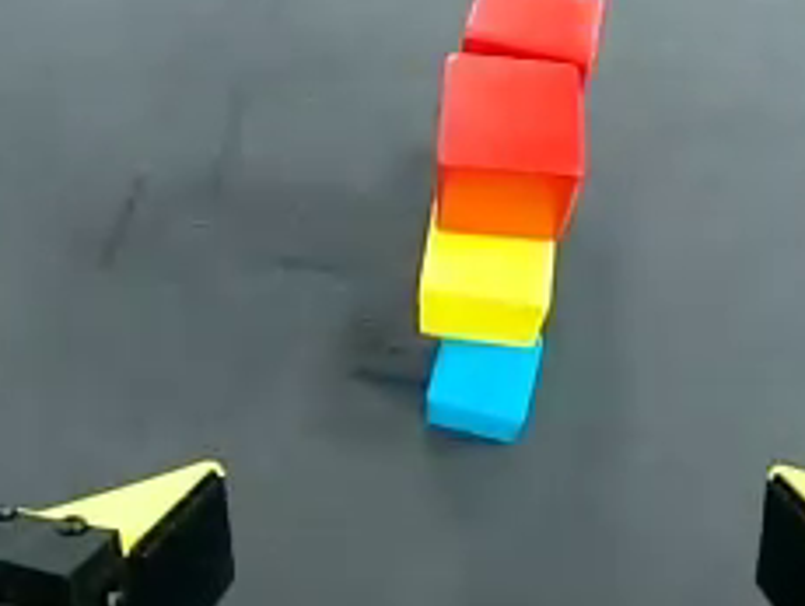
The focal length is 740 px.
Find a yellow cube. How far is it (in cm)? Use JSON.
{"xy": [484, 281], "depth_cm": 17.1}
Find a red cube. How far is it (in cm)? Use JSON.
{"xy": [509, 138], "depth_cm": 15.9}
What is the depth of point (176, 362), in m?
0.241
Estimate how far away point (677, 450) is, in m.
0.246
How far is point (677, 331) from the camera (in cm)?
26.7
